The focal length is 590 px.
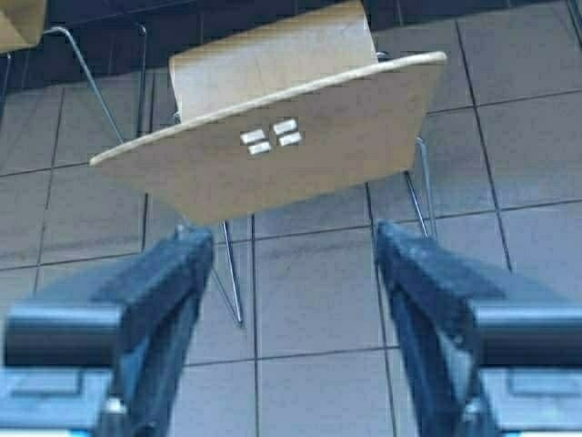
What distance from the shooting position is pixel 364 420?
44.88 inches

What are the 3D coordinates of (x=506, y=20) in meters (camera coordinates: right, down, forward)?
(0.474, -0.465, 1.470)

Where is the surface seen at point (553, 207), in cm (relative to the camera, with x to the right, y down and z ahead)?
(51.0, 0.6, 126.6)

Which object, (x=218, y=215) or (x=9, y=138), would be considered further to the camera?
(x=9, y=138)

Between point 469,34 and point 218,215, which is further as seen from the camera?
point 469,34

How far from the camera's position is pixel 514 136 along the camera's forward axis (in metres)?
1.347

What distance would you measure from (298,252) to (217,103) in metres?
0.426

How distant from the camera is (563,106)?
135.6 centimetres

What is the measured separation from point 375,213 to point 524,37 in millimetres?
588

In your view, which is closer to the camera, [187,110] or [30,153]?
[187,110]

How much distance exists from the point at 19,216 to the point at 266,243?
66.2cm

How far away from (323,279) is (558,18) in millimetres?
875

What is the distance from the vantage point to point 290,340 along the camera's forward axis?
1.247 metres

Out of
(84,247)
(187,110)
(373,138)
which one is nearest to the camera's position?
(373,138)

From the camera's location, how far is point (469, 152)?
1350 mm

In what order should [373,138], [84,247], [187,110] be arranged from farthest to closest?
[84,247]
[187,110]
[373,138]

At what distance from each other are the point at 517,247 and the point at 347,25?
23.21 inches

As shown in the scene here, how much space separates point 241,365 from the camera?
4.082 feet

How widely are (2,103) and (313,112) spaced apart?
4.465 ft

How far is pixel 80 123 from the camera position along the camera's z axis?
1.564 meters

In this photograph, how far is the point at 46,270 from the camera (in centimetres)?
141.2

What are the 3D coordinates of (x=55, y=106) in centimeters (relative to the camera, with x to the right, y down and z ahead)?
(-72.1, -27.1, 160.1)

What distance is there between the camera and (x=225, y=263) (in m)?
1.339
